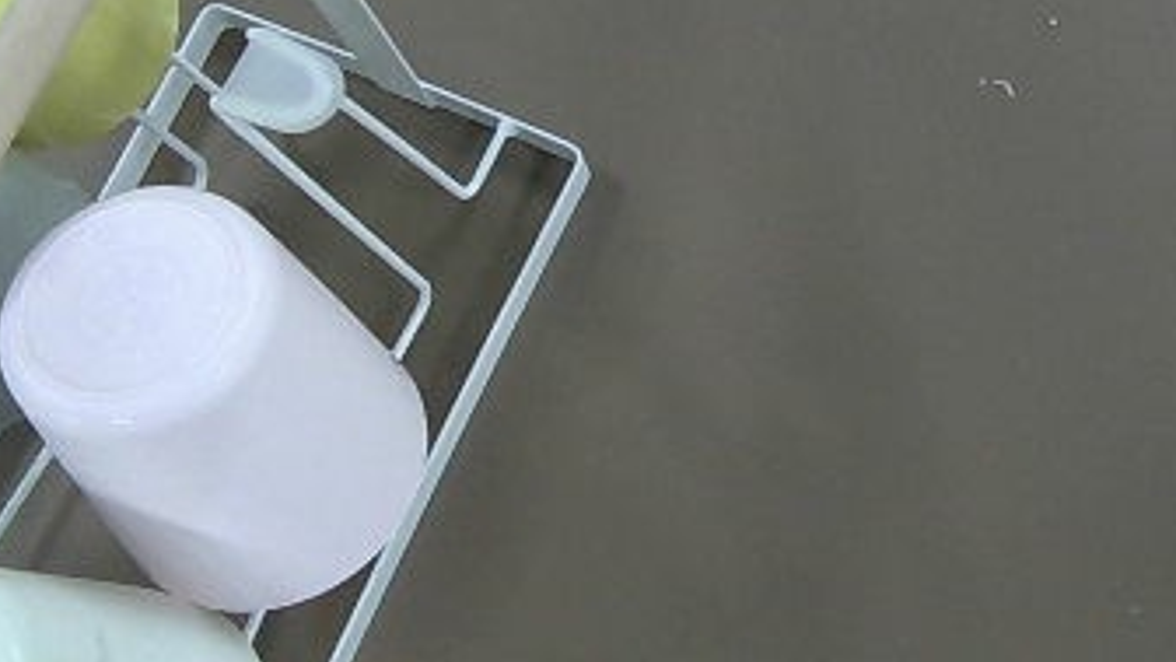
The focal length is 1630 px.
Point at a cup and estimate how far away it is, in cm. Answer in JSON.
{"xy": [229, 415], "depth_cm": 31.7}
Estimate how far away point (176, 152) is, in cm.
46.6
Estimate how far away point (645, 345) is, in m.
0.473
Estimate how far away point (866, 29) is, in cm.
49.8
